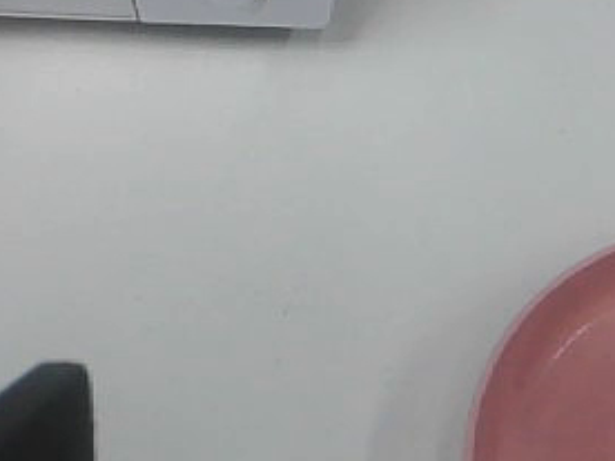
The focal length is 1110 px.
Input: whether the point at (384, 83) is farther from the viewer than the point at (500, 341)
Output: Yes.
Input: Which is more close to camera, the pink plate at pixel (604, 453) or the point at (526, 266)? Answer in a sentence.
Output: The closer one is the pink plate at pixel (604, 453).
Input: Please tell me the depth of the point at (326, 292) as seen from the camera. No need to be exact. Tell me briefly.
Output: Estimated at 436 millimeters.
